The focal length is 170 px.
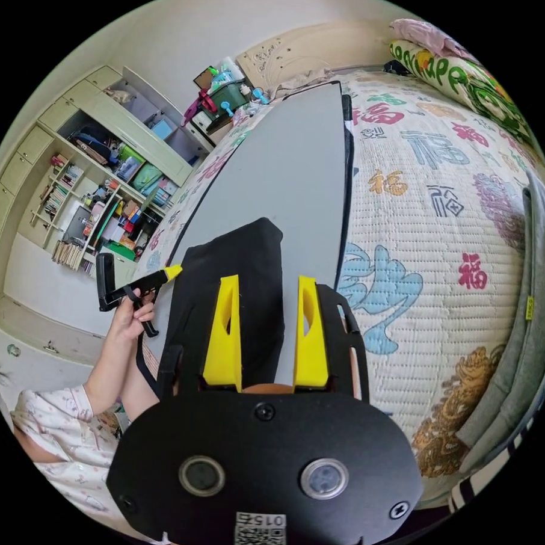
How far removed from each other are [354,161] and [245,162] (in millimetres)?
504

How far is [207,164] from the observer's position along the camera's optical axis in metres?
1.12

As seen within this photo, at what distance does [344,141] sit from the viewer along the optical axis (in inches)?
16.73

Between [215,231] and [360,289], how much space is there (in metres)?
0.47

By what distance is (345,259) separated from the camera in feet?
0.96

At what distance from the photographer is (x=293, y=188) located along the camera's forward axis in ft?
1.42

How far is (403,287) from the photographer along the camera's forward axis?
23.1 centimetres

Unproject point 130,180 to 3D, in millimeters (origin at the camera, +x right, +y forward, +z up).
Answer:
(-2576, 2199, 1732)

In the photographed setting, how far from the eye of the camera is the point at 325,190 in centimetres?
37.3

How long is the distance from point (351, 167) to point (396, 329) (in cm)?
39.0

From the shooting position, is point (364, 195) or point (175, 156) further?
point (175, 156)

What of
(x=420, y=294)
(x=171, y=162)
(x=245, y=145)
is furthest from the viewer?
(x=171, y=162)

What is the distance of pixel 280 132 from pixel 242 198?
498 mm

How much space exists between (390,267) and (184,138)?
4.33 metres

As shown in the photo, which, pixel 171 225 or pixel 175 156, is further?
pixel 175 156

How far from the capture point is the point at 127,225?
2522 mm

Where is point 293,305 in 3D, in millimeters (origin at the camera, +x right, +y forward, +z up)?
(38, 299, -58)

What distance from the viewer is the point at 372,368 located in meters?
0.21

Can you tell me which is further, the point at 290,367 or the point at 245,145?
the point at 245,145

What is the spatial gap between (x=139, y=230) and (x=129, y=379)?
11.286 ft

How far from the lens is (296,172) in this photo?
45.7cm

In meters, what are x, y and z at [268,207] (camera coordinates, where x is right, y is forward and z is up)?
(-0.010, 0.447, 0.176)

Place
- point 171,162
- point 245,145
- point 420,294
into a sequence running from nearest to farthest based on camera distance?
point 420,294 < point 245,145 < point 171,162
